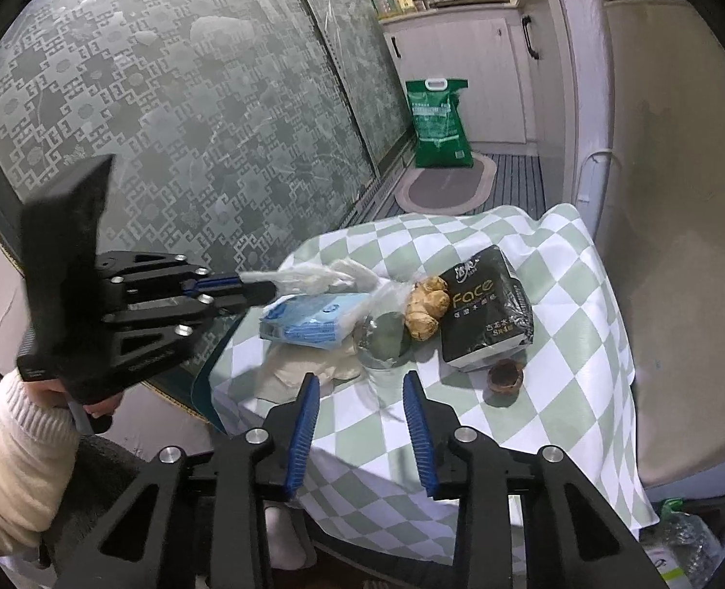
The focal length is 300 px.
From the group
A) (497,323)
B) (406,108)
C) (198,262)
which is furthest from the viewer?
(406,108)

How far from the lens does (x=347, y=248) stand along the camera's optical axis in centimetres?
27.9

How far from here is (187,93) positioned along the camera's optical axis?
1.321 ft

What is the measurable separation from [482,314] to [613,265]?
0.349 m

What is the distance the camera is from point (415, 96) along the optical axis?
3.584 feet

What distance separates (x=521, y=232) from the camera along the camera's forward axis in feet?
0.734

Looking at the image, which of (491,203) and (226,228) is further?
(491,203)

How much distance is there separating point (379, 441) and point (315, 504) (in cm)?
12.4

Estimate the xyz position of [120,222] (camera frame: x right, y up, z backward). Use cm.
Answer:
(-39.8, 12.3, -36.0)

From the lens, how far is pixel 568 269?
0.178 m

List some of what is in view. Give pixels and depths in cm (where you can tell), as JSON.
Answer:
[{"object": "blue tissue pack", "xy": [308, 317], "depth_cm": 19.3}, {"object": "black tissue pack", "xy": [489, 311], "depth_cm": 16.0}, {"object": "small brown shell", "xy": [504, 376], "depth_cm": 15.2}, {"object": "clear bag", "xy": [383, 333]}]

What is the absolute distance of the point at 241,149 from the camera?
55.2 centimetres

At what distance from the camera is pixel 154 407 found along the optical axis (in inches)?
15.97

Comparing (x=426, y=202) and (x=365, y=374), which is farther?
(x=426, y=202)

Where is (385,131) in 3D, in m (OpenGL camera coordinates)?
(0.102, 0.709, -1.154)

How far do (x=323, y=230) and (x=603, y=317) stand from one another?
775 mm

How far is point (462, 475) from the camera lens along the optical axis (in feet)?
0.205

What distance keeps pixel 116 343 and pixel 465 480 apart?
15.3 cm
